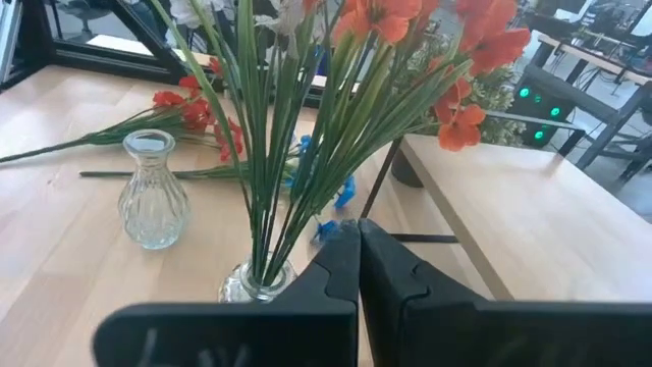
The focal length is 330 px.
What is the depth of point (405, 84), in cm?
17.0
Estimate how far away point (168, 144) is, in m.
0.276
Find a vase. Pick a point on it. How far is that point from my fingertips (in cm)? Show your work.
Where the fingertips would meet: at (357, 238), depth ≈ 10.9 cm
Vase: at (153, 203), depth ≈ 29.1 cm
Forward = object depth − fingertip depth = 29.1 − 10.9 = 18.2 cm
Right of the fingertips ≈ -16.2 cm
Down from the fingertips ≈ 0.0 cm
Total distance = √(forward² + right² + down²) = √(18.2² + (-16.2)² + 0.0²) = 24.4 cm
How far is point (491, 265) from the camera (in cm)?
19.8
